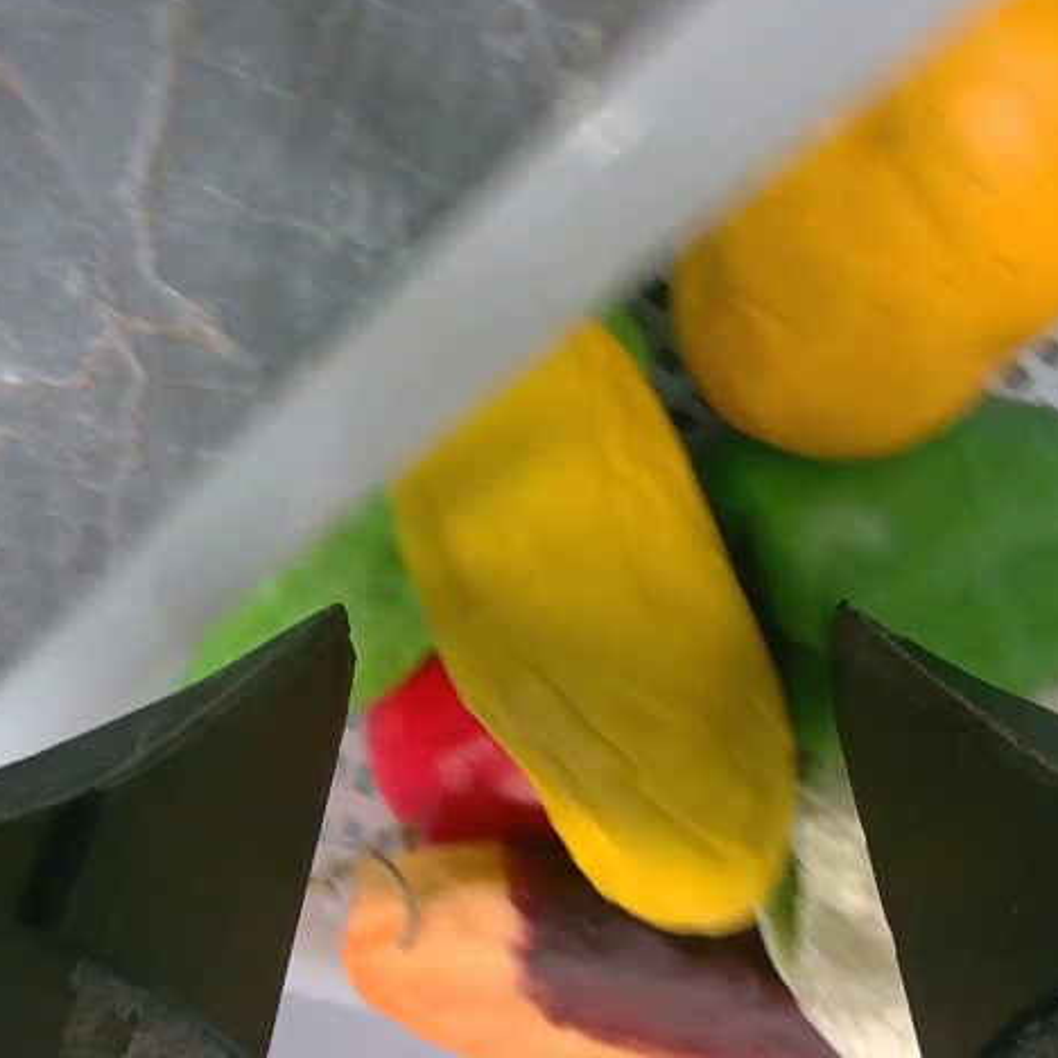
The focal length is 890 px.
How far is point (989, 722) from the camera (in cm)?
9.5
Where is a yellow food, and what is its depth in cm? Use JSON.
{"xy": [593, 627], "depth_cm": 12.4}
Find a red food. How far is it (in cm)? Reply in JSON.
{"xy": [448, 781], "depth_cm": 19.0}
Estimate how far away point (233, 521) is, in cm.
9.2
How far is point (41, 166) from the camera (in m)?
0.167
